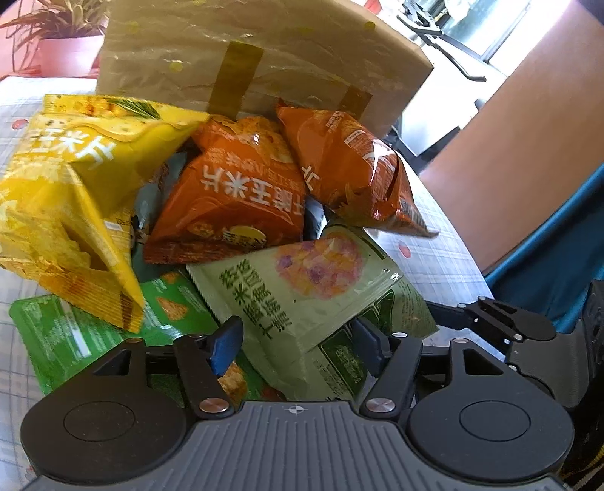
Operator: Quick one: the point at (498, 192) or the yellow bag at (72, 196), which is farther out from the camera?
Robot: point at (498, 192)
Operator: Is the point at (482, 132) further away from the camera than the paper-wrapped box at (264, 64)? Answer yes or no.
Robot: yes
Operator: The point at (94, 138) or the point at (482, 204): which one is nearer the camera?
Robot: point at (94, 138)
